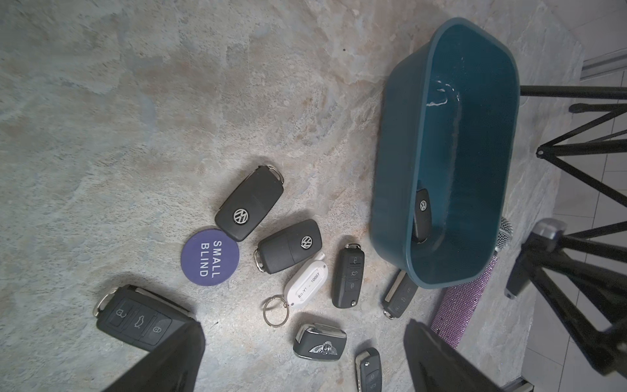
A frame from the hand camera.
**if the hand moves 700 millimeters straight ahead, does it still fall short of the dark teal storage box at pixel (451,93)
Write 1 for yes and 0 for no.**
0

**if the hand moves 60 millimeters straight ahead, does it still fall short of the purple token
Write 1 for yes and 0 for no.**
1

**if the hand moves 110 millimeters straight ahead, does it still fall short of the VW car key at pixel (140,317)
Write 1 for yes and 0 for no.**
0

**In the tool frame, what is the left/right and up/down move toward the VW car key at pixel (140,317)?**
120 millimeters left, 53 millimeters down

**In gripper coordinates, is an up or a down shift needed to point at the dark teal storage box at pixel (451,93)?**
up

